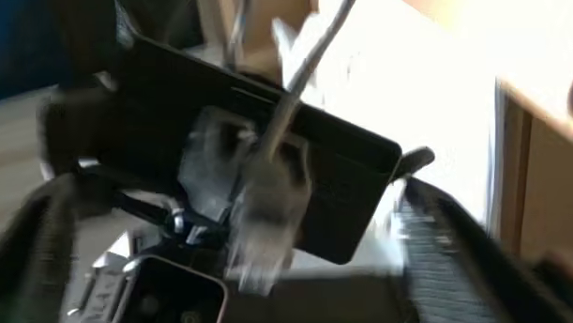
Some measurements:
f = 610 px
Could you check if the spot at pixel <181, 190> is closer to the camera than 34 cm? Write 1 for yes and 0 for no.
1
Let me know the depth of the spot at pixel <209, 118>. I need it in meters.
0.231 m from the camera.
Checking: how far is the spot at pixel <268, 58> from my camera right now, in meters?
Approximately 2.629 m.
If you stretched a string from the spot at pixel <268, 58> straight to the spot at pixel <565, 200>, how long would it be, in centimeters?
Somewhere around 139.3 cm.
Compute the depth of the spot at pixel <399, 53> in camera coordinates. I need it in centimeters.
The depth is 183.7 cm.
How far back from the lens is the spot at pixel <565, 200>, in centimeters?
I'd estimate 156.9 cm.
